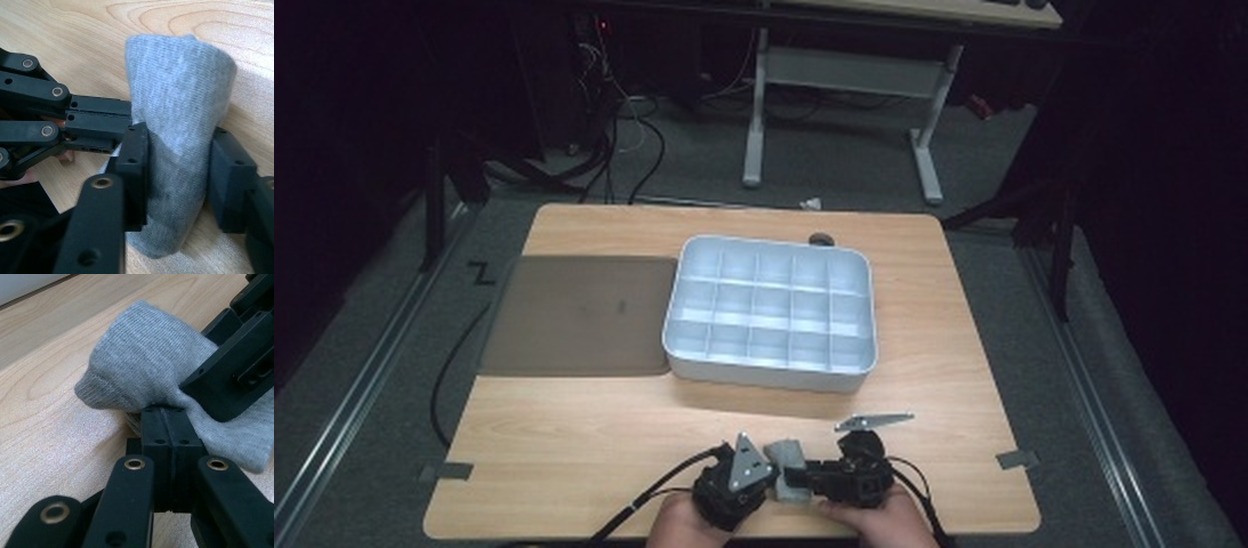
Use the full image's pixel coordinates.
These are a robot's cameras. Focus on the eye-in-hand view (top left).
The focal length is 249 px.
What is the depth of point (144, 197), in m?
0.073
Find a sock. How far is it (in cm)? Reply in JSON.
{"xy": [181, 97], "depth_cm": 7.5}
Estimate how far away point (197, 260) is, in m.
0.102
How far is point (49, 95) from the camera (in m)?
0.112
